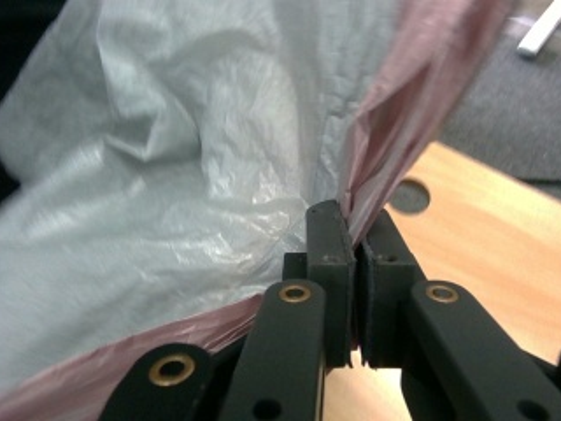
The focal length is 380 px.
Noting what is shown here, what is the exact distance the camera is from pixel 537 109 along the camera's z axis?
120.4cm

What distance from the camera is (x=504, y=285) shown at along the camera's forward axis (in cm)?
36.8

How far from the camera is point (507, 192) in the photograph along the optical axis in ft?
1.360

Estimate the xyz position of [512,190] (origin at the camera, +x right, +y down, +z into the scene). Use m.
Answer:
(0.266, -0.023, 0.415)

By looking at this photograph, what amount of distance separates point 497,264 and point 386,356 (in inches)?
14.29

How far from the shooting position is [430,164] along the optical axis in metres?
0.444

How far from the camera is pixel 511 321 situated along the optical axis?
35.1cm

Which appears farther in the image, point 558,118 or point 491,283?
point 558,118

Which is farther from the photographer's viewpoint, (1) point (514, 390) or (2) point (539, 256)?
(2) point (539, 256)

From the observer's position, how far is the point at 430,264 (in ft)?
1.273

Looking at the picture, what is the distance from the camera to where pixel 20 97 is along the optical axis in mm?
242

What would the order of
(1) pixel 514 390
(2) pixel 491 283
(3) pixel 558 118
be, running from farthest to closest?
(3) pixel 558 118 > (2) pixel 491 283 > (1) pixel 514 390

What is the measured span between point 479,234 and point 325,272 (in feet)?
1.241

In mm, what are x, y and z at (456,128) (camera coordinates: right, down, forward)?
(579, -268, 1206)

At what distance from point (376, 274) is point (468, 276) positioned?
35.1 centimetres

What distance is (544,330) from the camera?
0.344 meters

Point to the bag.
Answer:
(176, 165)

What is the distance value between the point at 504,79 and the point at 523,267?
3.849ft
